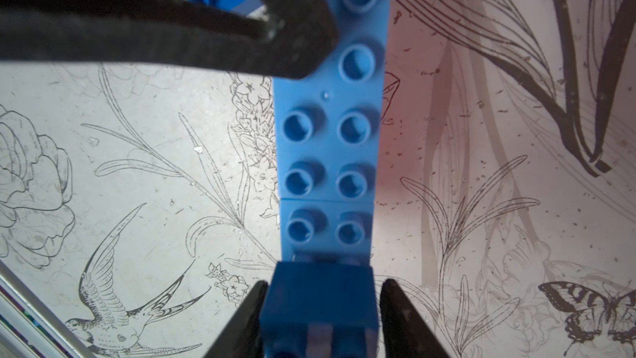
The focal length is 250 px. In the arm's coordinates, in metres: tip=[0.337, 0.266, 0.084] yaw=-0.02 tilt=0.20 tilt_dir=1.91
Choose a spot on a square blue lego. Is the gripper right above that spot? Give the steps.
Square blue lego: pixel (320, 301)
Spot straight below the gripper: (327, 295)
Gap right in the image: about -0.001 m
Gap up in the image: about 0.018 m, ignoring height (the point only appears below the landing spot because of the viewpoint)
Image right, in the arm's axes = (cos(yaw), sin(yaw)) = (cos(-0.02), sin(-0.02)) = (1.000, -0.020)
Image up, in the arm's axes = (-sin(yaw), cos(yaw)) = (0.020, 1.000)
Move = gap right * image right + gap up * image up = -0.001 * (1.000, -0.020) + 0.018 * (0.020, 1.000) = (-0.001, 0.018) m
Target = tip + move = (0.337, 0.266) + (-0.001, 0.018) = (0.336, 0.284) m
Length of the move = sqrt((-0.001)^2 + 0.018^2) = 0.018 m
Lined up (within 0.02 m)? 0.018 < 0.02, so yes
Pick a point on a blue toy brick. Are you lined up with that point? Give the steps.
Blue toy brick: pixel (329, 150)
Spot straight below the gripper: (327, 295)
Gap right in the image: about 0.000 m
Gap up in the image: about 0.055 m
Image right, in the arm's axes = (cos(yaw), sin(yaw)) = (cos(-0.02), sin(-0.02)) = (1.000, -0.020)
Image up, in the arm's axes = (-sin(yaw), cos(yaw)) = (0.020, 1.000)
Move = gap right * image right + gap up * image up = 0.000 * (1.000, -0.020) + 0.055 * (0.020, 1.000) = (0.001, 0.055) m
Target = tip + move = (0.337, 0.266) + (0.001, 0.055) = (0.338, 0.321) m
Length of the move = sqrt(0.001^2 + 0.055^2) = 0.055 m
Lined up (within 0.02 m)? 0.055 >= 0.02, so no
